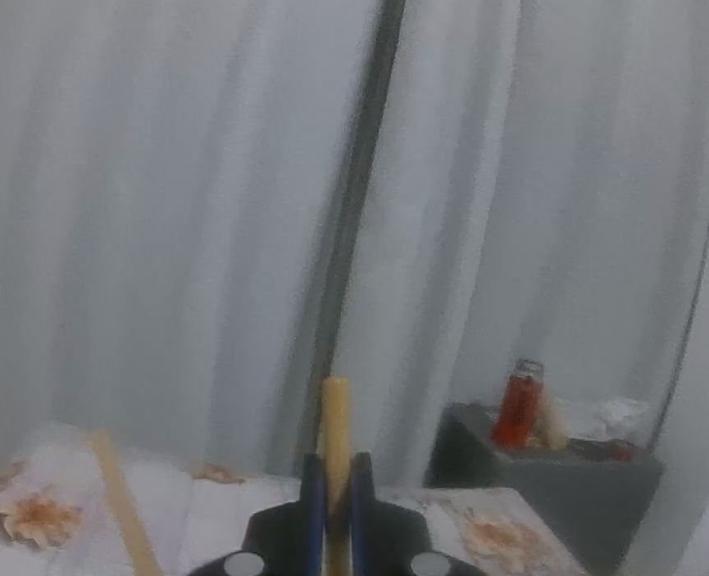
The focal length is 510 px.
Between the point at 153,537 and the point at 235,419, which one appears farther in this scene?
the point at 235,419

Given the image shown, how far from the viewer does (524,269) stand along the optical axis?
1192 mm

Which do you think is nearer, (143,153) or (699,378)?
(143,153)

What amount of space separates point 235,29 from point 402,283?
0.62m

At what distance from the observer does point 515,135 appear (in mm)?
1126

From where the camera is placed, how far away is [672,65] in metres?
1.17

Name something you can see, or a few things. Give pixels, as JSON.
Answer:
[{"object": "wooden chopstick", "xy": [337, 416]}]

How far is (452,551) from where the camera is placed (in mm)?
460

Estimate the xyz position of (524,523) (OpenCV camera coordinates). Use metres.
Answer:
(0.212, 0.284, 0.546)

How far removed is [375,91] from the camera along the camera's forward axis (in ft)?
3.20

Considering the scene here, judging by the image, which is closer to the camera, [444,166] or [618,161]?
[444,166]

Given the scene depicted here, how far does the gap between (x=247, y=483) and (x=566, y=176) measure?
1056mm

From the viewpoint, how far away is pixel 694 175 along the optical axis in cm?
122.8

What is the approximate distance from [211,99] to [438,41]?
1.499ft

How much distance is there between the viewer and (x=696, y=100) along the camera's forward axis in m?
1.20

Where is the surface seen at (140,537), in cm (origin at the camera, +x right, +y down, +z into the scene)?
(-18.4, 21.0, 36.5)

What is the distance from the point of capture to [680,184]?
122.8cm

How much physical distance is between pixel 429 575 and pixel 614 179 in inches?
53.64
